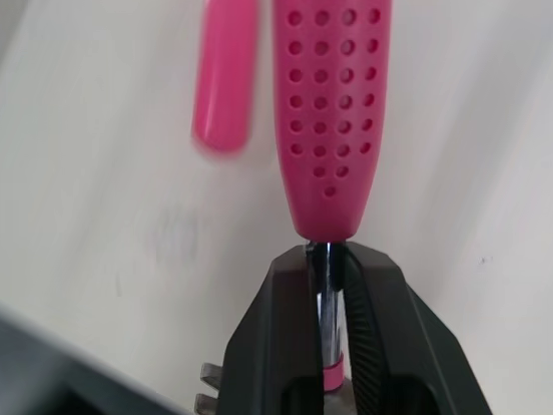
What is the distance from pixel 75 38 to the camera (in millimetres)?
169

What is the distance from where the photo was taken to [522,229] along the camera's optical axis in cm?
15.4

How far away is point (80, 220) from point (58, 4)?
0.09 m

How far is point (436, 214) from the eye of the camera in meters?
0.16

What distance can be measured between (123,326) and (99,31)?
0.427 feet

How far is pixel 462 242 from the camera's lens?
15.6cm

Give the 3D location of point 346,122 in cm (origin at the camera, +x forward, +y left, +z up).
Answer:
(7.6, -1.3, 1.6)

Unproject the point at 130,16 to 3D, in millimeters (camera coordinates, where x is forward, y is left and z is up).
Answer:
(167, 62, 81)

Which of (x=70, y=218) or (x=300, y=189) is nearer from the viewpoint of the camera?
(x=300, y=189)

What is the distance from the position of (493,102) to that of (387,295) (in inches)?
4.76

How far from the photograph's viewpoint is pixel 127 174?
173 millimetres

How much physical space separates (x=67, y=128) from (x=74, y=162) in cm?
1.5

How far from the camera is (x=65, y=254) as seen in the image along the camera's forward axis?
0.18 meters

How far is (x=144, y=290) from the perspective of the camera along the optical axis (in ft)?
0.57

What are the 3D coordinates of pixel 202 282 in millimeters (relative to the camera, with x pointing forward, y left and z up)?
(172, 33, -33)

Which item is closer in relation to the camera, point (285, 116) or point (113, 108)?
point (285, 116)

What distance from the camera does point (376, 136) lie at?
7.8cm

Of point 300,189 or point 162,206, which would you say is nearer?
point 300,189

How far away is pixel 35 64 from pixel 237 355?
170 mm

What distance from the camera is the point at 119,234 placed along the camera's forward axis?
6.88 inches

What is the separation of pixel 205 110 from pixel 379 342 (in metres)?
0.11
